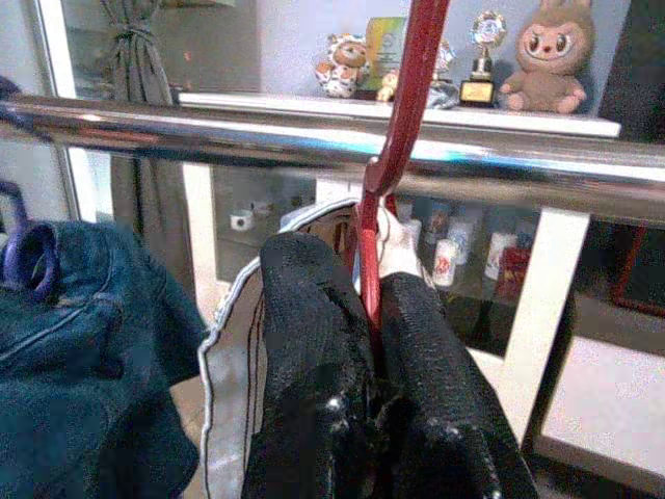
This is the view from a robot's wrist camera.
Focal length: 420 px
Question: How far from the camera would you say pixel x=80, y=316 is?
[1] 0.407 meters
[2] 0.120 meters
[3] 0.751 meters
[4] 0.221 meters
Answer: 4

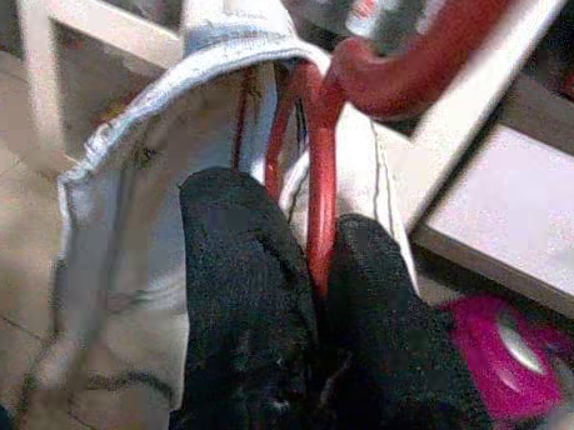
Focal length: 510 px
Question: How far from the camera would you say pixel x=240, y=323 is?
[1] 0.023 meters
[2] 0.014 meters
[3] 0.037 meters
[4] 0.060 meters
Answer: 4

